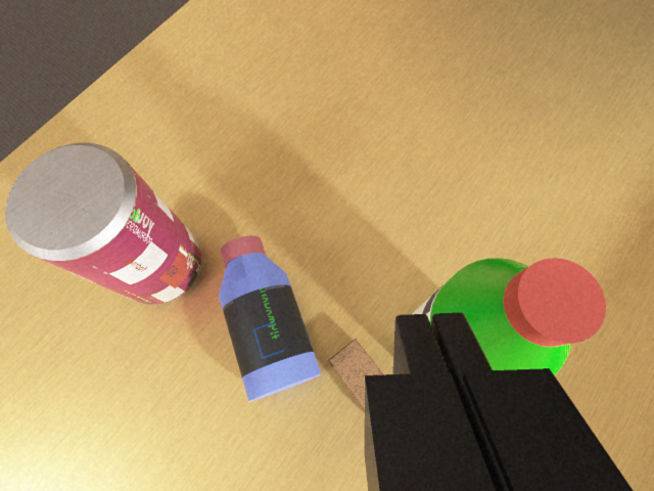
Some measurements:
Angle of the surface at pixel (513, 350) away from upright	28 degrees
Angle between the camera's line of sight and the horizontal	71 degrees
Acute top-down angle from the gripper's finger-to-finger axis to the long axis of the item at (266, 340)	72 degrees
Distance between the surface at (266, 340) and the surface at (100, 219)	4.5 inches
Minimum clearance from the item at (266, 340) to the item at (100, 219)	0.8 inches
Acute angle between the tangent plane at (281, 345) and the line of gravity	72 degrees
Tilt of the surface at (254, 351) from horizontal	22 degrees
